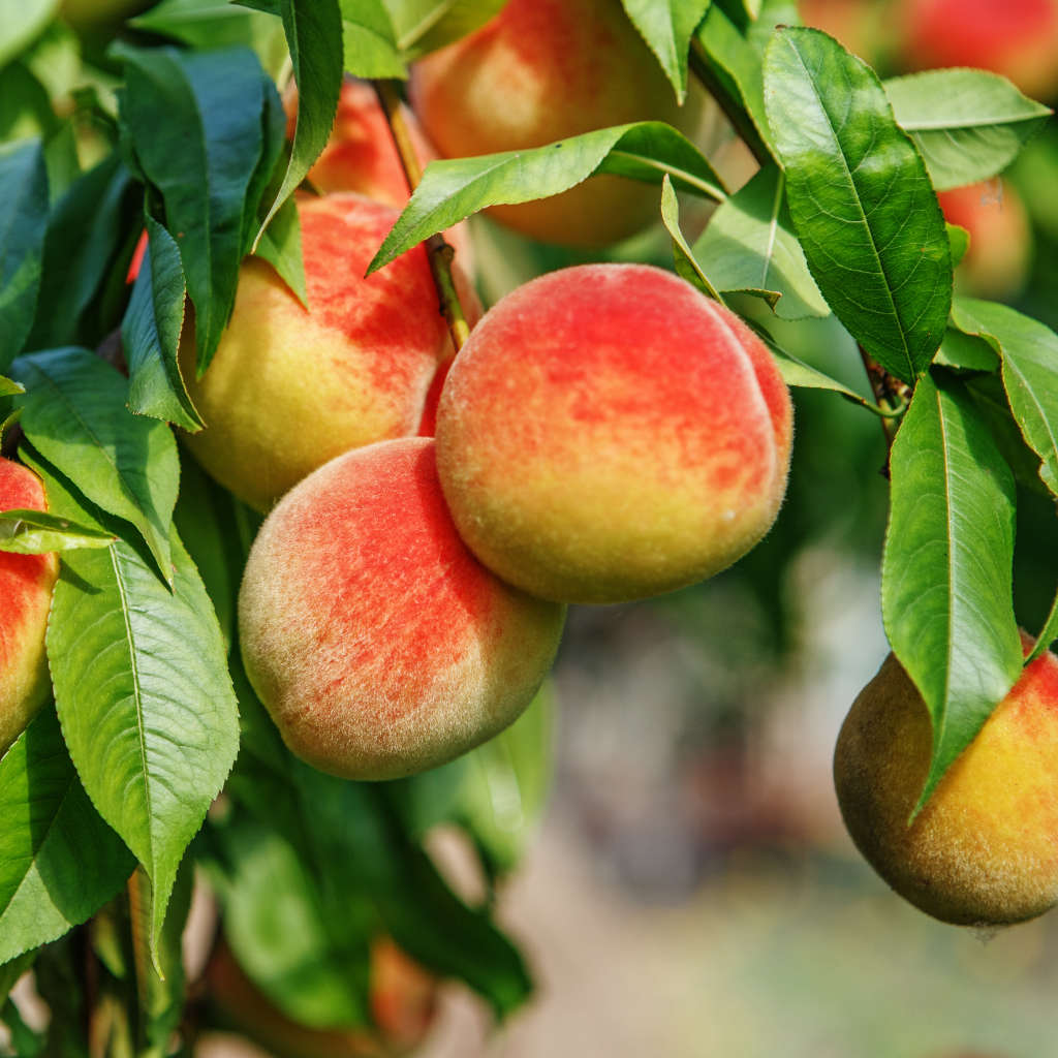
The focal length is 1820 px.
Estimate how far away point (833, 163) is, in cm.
36.6
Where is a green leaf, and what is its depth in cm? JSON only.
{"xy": [142, 694], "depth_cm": 35.5}
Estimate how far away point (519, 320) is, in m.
0.355
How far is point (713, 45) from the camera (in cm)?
42.0
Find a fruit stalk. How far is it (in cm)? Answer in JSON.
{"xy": [435, 241], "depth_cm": 40.7}
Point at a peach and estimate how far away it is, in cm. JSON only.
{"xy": [612, 436], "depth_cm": 33.8}
